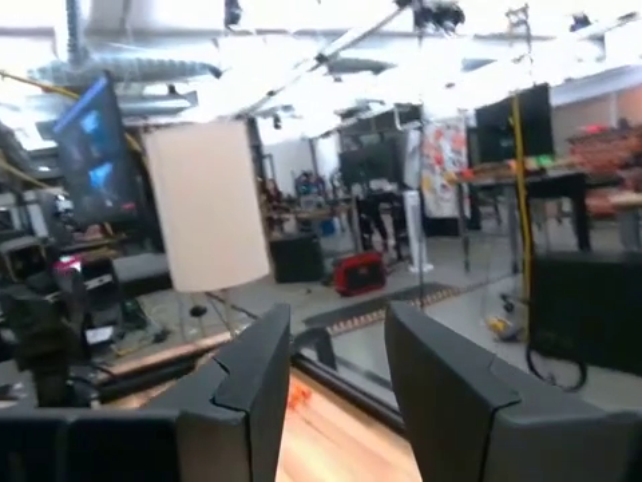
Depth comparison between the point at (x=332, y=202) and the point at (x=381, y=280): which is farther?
point at (x=332, y=202)

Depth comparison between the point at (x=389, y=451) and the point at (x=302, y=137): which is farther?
point at (x=302, y=137)

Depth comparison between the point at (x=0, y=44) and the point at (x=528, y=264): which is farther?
point at (x=0, y=44)

